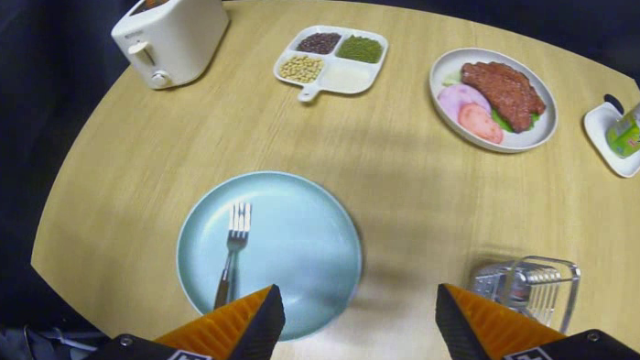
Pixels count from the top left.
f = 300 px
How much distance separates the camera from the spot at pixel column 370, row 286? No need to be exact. Approximately 28 cm.
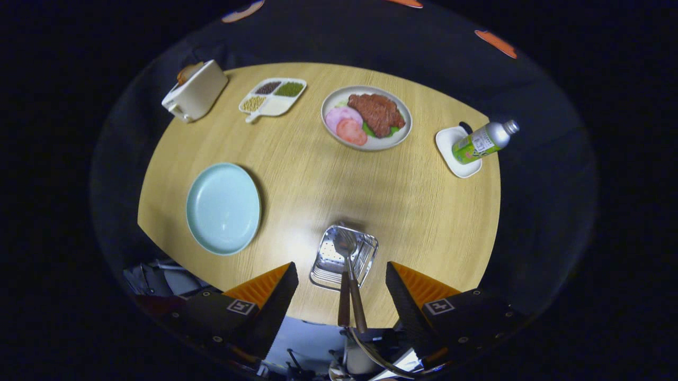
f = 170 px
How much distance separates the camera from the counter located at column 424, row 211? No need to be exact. Approximately 32 cm.
